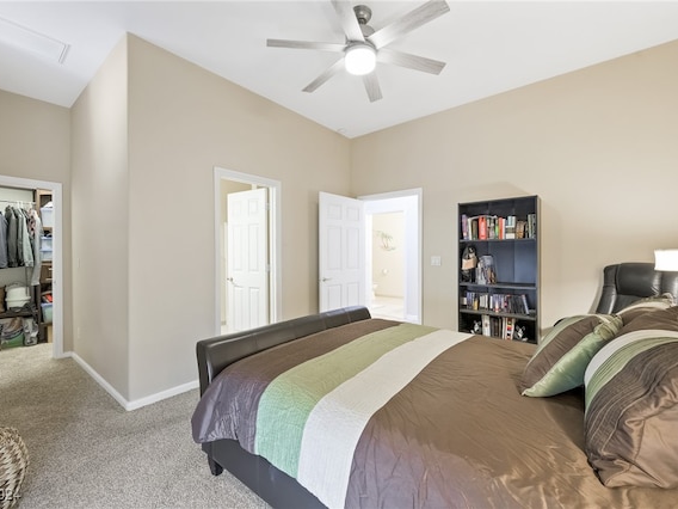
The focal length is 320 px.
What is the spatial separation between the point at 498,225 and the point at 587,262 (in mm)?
866

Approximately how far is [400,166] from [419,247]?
1.15 metres

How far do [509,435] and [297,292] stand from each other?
3239 mm

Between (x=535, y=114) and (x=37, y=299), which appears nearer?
(x=535, y=114)

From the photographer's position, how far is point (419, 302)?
4134 millimetres

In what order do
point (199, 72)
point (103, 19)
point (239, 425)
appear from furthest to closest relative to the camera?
point (199, 72)
point (103, 19)
point (239, 425)

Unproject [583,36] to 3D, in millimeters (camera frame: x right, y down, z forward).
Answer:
(2005, -1791, 2649)

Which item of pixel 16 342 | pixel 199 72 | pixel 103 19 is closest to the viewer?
pixel 103 19

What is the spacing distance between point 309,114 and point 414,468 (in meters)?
4.01

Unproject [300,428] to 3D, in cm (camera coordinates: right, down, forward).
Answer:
(-15, 67, 124)

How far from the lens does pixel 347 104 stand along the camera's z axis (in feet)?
12.5

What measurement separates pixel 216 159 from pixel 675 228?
4164 millimetres

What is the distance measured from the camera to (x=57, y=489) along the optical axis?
1690 millimetres

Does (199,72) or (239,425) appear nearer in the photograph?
(239,425)

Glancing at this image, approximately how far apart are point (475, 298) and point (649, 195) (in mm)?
1760

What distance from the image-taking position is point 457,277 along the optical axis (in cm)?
373

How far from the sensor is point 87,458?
6.38 ft

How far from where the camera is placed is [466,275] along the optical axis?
12.3 ft

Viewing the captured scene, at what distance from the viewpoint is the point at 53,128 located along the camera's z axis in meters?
3.66

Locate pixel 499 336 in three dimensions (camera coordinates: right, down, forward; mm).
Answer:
(1726, 881, 3458)

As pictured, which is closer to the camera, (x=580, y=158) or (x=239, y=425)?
(x=239, y=425)

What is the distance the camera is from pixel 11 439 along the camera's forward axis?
1581 mm

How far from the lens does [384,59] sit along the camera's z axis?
238 cm
